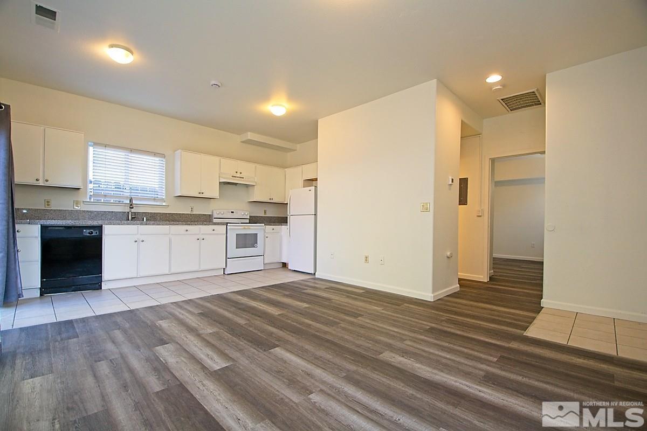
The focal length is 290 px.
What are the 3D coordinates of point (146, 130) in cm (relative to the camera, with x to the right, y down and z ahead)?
(-300, -145, 490)

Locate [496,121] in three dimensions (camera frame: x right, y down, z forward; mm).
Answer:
(2922, -1591, 4902)

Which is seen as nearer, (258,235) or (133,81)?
(133,81)

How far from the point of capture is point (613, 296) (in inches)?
121

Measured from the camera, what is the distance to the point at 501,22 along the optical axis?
258cm

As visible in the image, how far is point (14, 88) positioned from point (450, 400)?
5921 mm

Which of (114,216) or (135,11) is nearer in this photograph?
(135,11)

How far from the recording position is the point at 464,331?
263cm

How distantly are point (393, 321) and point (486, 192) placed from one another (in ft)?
10.6

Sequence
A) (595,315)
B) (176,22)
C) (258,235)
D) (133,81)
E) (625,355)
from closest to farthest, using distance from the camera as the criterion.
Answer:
(625,355) → (176,22) → (595,315) → (133,81) → (258,235)

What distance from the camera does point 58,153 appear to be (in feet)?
13.0

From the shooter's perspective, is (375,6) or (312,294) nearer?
(375,6)

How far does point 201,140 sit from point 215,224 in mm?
1725

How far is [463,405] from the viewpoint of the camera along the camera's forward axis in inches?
60.9

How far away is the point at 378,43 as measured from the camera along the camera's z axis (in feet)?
9.63

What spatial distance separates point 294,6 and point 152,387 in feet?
9.67

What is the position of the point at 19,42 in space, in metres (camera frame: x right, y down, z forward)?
(-3.09, -1.76, 2.95)

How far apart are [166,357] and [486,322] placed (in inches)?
112

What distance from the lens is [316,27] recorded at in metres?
2.69

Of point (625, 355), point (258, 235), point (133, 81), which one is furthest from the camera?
point (258, 235)

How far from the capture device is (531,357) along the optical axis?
2129 millimetres

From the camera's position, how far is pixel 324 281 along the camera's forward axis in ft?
15.7

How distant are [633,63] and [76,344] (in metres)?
5.81
